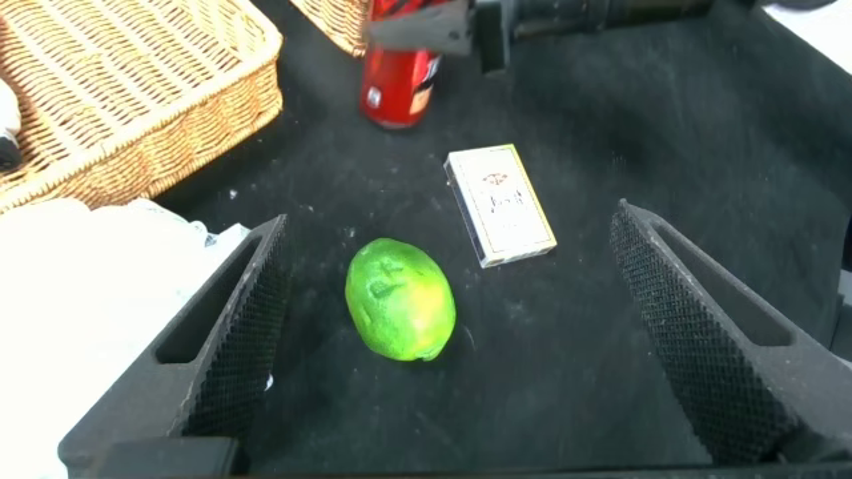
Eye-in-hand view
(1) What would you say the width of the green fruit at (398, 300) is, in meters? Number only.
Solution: 0.07
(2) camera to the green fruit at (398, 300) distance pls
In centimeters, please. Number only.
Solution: 25
